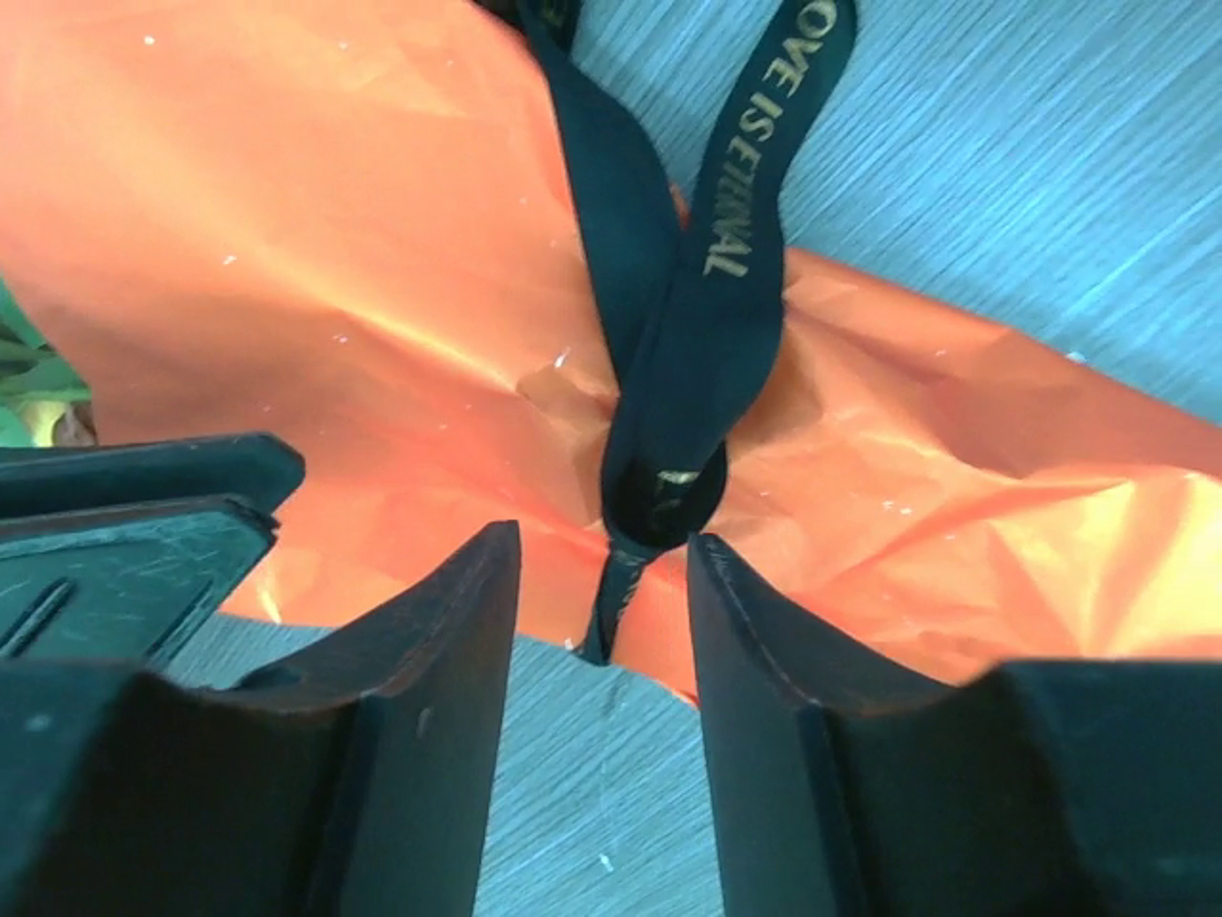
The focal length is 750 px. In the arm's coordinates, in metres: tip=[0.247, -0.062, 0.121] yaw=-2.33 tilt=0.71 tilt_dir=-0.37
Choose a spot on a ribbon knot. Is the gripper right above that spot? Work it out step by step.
Ribbon knot: at (659, 488)
Spot straight below the gripper: (673, 476)
Error right in the image ≈ -0.004 m
Error up in the image ≈ -0.004 m
Image right, in the arm's axes = (cos(yaw), sin(yaw)) = (cos(-2.33), sin(-2.33)) = (-0.688, -0.725)
Image up, in the arm's axes = (-sin(yaw), cos(yaw)) = (0.725, -0.688)
Move = error right × image right + error up × image up = -0.004 × (-0.688, -0.725) + (-0.004) × (0.725, -0.688) = (0.000, 0.006) m
New position = tip + move = (0.247, -0.062) + (0.000, 0.006) = (0.247, -0.056) m
Distance to move = √(0.000² + 0.006²) = 0.006 m
Lined up (within 0.02 m)? 0.006 < 0.02, so yes
